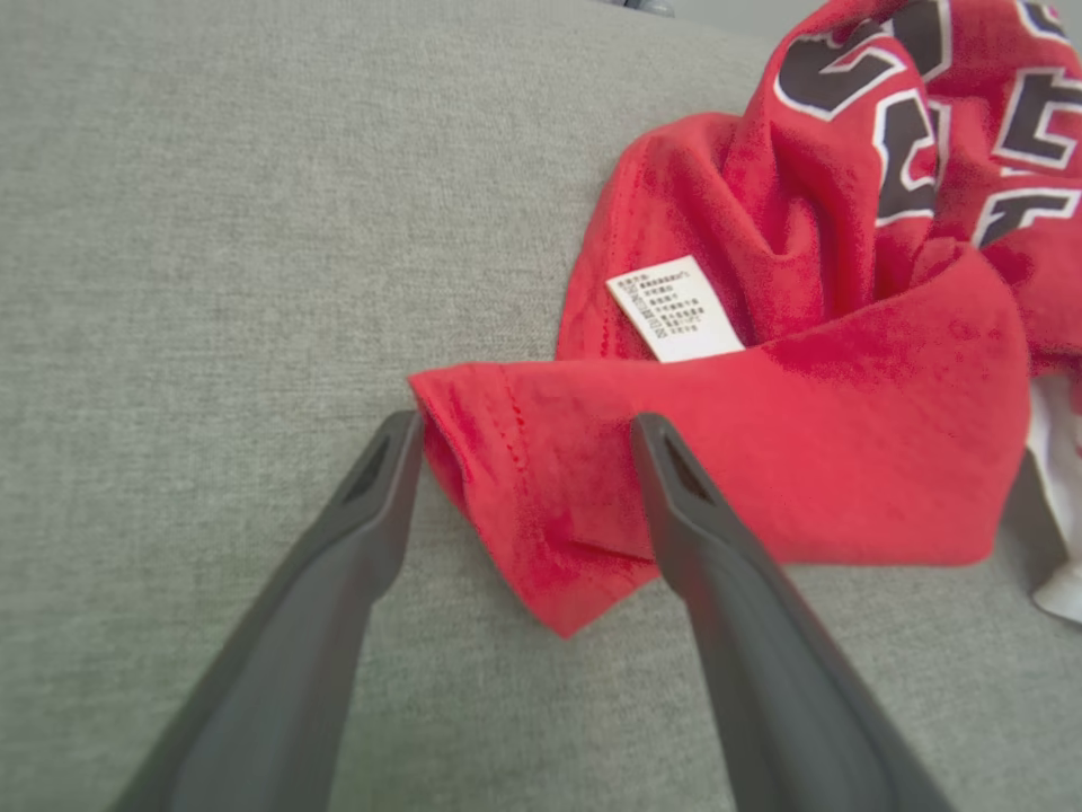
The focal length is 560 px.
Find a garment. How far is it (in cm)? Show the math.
Location: (940, 261)
Edge pixels: (646, 134), (988, 551)
Span in the image = √((988 − 646)² + (551 − 134)²) = 539 px
Real span ≈ 13.7 cm
Depth = focal length × real span / span in the image = 560 × 13.7 / 539 = 14.2 cm
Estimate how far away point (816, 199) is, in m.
0.15
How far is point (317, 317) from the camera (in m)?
0.13
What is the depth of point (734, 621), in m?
0.07
